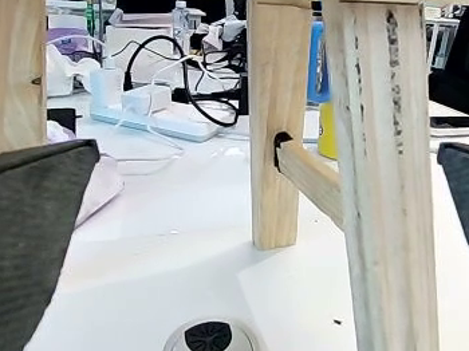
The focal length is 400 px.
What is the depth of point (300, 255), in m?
0.343
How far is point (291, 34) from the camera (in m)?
0.268
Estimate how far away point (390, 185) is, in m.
0.153
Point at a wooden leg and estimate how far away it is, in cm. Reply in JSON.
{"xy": [375, 40], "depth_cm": 13.8}
